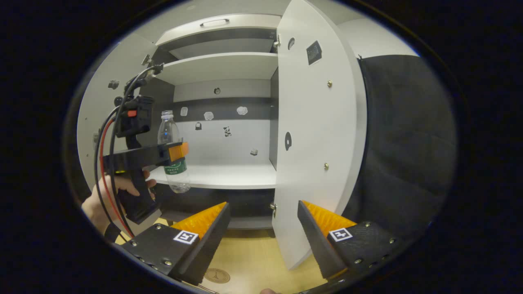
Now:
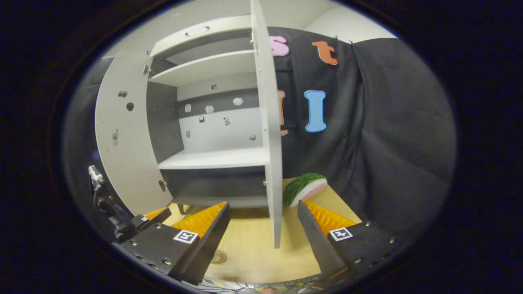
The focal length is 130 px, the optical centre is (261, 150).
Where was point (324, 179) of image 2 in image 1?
hidden
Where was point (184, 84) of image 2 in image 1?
[183, 83]
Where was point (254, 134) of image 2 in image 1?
[256, 149]
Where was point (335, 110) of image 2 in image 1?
hidden
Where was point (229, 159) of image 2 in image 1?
[232, 179]
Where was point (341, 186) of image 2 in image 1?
hidden
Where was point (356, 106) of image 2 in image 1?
hidden
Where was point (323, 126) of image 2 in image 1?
hidden
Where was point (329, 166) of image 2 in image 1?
hidden
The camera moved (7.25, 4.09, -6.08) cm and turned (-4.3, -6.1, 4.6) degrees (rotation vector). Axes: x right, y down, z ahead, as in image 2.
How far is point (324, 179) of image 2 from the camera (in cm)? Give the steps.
In image 1: hidden, so can't triangulate
Estimated depth ≈ 56.5 cm
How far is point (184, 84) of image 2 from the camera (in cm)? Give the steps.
In image 1: (183, 83)
Lens distortion: too large to triangulate
Estimated depth ≈ 55.1 cm
